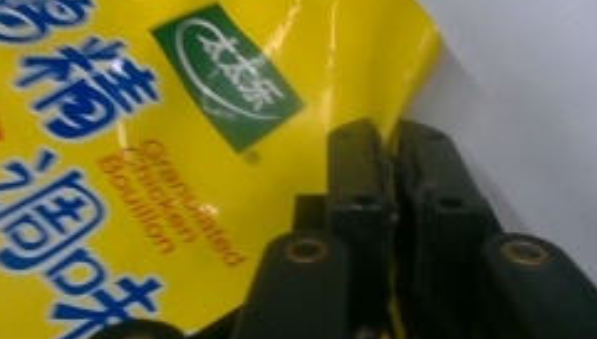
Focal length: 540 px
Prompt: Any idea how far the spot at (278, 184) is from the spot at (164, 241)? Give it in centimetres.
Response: approx. 3 cm

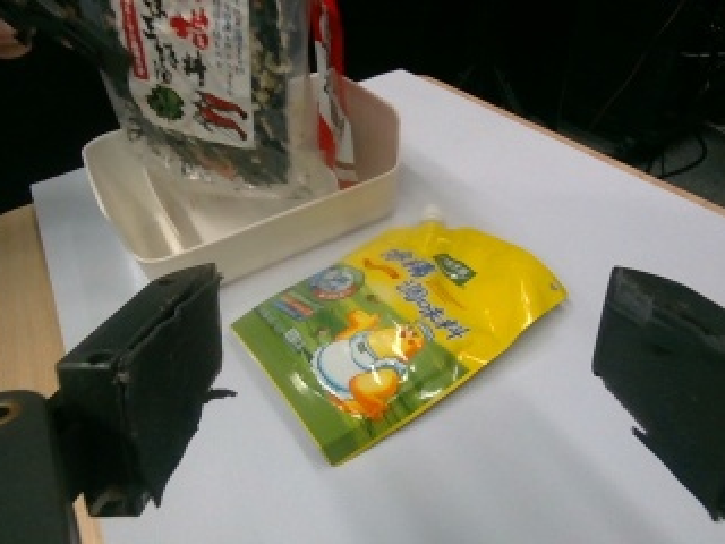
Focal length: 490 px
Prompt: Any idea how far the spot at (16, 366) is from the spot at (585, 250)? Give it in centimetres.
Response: approx. 45 cm

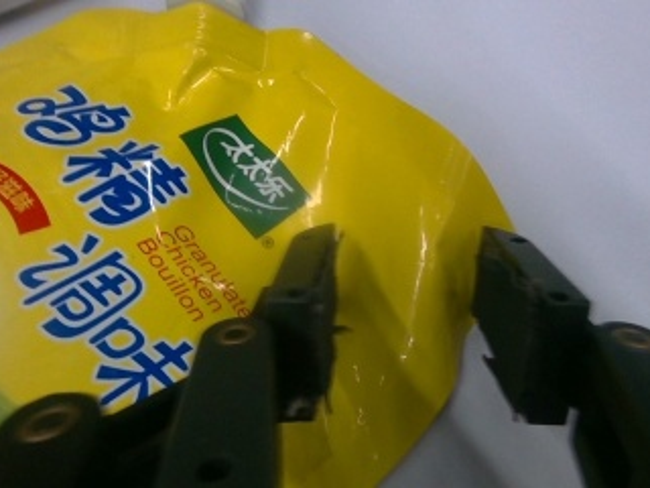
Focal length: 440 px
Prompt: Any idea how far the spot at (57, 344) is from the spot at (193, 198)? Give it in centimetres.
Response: approx. 4 cm

